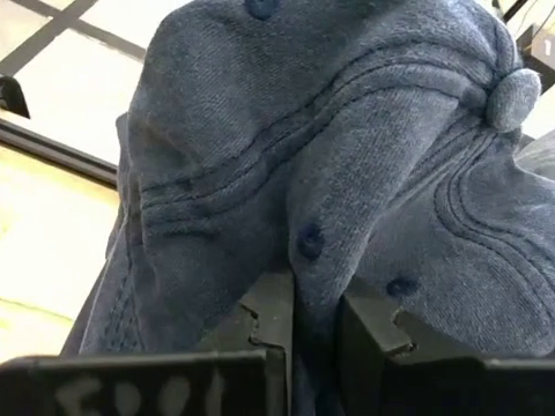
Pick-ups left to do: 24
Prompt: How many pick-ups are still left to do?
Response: There are 24 pick-ups left to do.

Prompt: Can you tell how far the blue hat near column 345, row 173 is from the camera? Tell me briefly.
Response: Its depth is about 8.8 cm.

Prompt: Tell me the distance from the camera to pixel column 266, row 279. Tell me briefly.
Response: About 9.3 cm from the camera.

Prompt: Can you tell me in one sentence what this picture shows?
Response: A close-up view from a gripper shows a blue fabric cap with stitched seams and a covered button, with a pale tiled surface and a light wood-colored surface behind it.

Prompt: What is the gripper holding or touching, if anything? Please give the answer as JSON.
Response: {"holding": "blue fabric cap"}

Prompt: How far is pixel column 109, row 362 from me, looking through this camera? Tell me briefly.
Response: Maybe 3.5 cm.

Prompt: More than 75 cm between the camera and pixel column 76, row 274? True or false?
Response: false

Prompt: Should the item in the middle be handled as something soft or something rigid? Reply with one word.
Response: Soft

